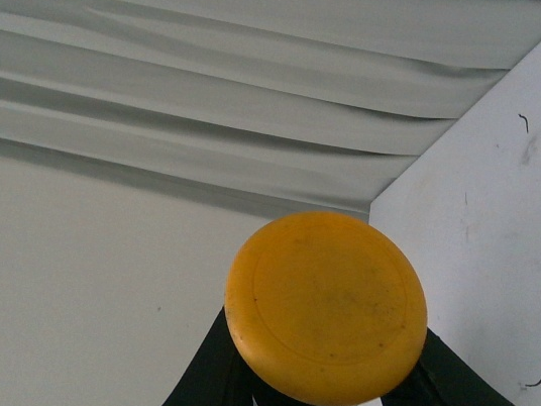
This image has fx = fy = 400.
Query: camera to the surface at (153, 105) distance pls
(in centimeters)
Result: It's roughly 62.2 cm from the lens.
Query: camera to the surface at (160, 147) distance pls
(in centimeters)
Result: It's roughly 75.7 cm from the lens.
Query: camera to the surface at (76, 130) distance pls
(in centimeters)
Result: It's roughly 73.0 cm from the lens.
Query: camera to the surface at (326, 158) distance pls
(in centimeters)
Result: It's roughly 73.0 cm from the lens.
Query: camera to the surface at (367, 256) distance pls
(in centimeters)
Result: It's roughly 7.6 cm from the lens.
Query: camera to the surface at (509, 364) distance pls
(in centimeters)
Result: It's roughly 40.8 cm from the lens.
